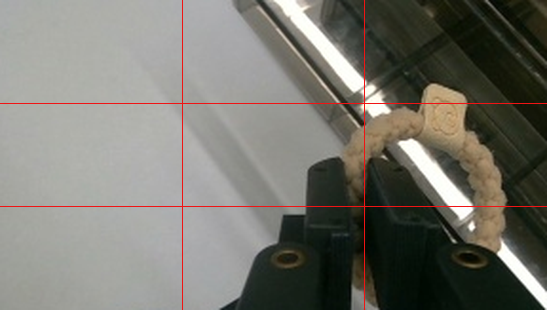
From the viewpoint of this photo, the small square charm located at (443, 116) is 0.092 meters away.
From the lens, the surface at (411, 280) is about 0.072 meters away.
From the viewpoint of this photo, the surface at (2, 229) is 0.234 meters away.
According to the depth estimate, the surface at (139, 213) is 0.239 meters from the camera.
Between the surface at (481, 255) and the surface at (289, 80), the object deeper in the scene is the surface at (289, 80).
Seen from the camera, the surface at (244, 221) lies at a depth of 0.239 meters.
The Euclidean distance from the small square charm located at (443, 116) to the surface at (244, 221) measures 0.164 meters.
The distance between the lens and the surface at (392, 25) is 0.225 meters.
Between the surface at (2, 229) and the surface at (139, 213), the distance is 0.069 meters.
